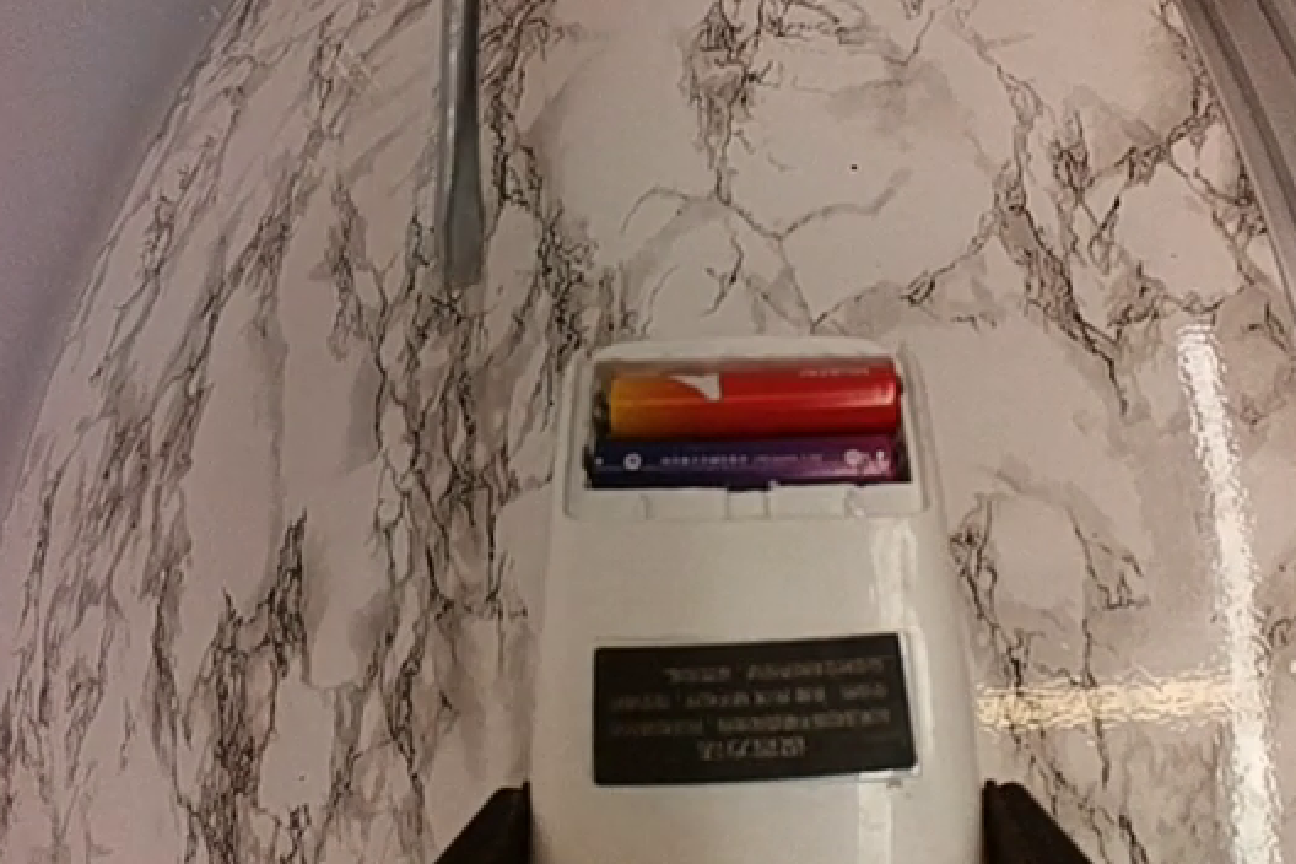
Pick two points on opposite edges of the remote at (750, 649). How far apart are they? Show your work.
Physical size ≈ 5.3 cm
Edge pixels: (541, 649), (968, 649)
Size in the image = 968 - 541 = 427 px
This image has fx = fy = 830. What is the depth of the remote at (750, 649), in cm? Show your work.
Depth = focal length × physical size / size in the image = 830 × 5.3 / 427 = 10.3 cm
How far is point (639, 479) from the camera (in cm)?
11.3
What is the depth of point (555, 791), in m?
0.085
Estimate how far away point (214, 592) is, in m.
0.312
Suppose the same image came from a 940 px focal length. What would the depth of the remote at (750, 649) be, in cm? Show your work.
Depth = focal length × physical size / size in the image = 940 × 5.3 / 427 = 11.7 cm
